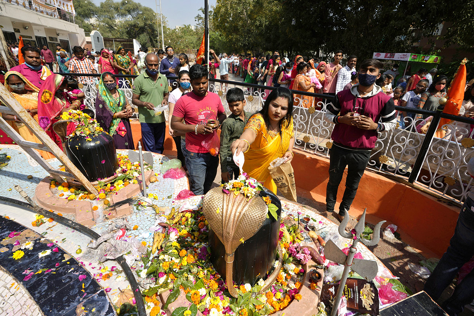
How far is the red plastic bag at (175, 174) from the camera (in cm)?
364.8
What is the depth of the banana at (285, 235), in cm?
220.9
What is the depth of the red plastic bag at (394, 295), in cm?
193.6
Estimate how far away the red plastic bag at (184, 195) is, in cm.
304.3
